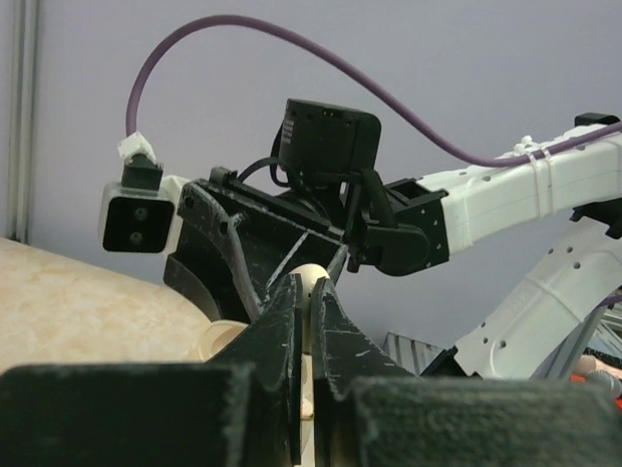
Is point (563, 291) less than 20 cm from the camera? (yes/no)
no
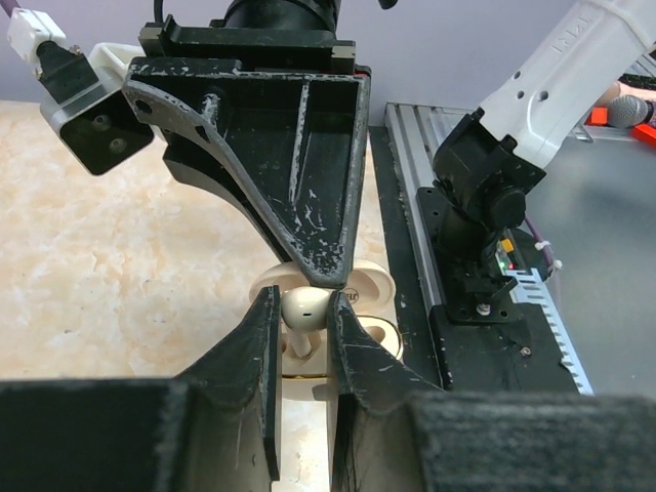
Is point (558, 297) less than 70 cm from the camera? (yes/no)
yes
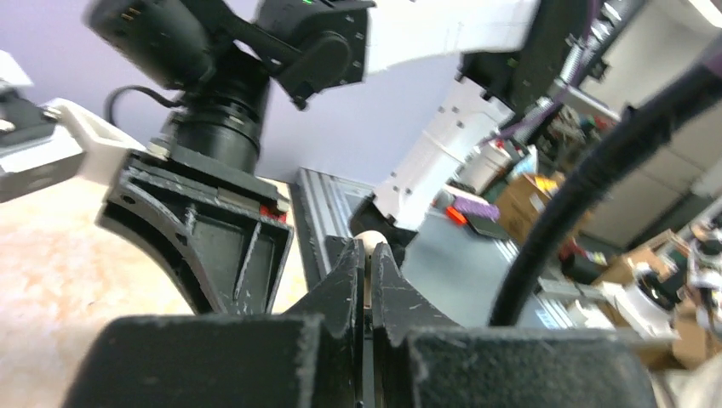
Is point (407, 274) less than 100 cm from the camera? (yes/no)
yes
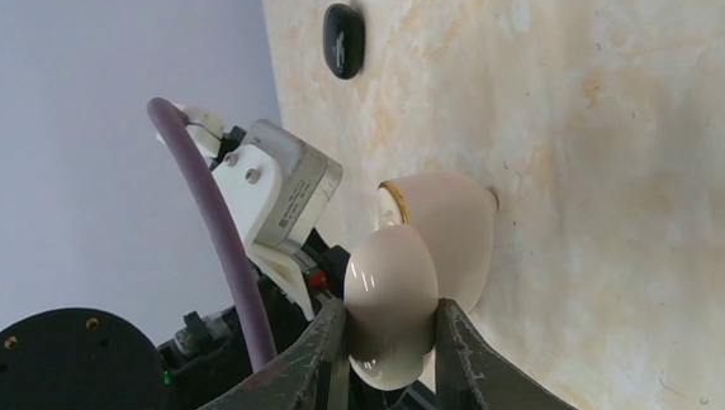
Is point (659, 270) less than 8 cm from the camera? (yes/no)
no
